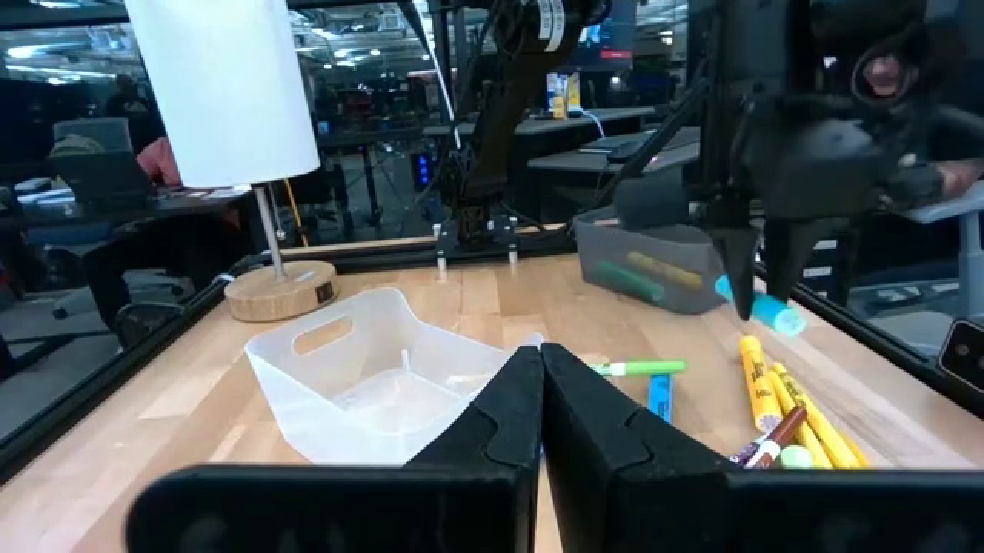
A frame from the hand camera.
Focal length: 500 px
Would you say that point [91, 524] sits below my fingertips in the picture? yes
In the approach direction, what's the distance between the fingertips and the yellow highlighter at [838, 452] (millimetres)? 167
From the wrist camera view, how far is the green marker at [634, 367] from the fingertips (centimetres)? 32.7
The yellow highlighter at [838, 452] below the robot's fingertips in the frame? yes
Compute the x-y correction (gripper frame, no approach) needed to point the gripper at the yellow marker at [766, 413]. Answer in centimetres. right 18.7; down 15.9
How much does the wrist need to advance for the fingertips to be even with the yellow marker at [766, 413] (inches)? 8.3
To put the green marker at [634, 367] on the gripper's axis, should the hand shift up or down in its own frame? down
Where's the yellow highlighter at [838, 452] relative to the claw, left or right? right
